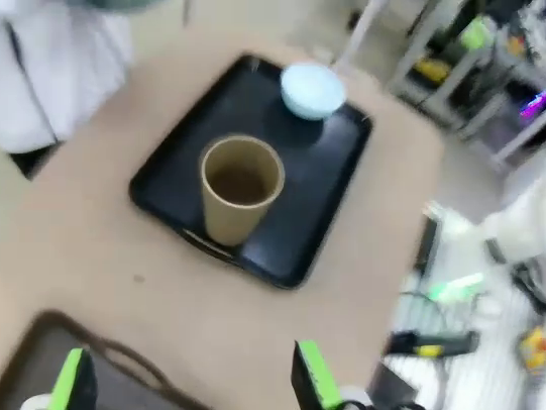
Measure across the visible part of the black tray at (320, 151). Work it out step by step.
Real size: about 28.7 cm
Edge pixels: (178, 125), (336, 210)
Apparent size = sqrt((336 - 178)^2 + (210 - 125)^2) = 179 px
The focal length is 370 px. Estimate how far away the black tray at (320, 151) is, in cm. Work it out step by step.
Depth = focal length * real size / apparent size = 370 * 28.7 / 179 = 59.3 cm
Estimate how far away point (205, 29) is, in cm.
69.4
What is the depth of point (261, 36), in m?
0.709
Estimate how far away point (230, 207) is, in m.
0.371
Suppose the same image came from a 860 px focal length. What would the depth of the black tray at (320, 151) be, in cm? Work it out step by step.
Depth = focal length * real size / apparent size = 860 * 28.7 / 179 = 137.9 cm
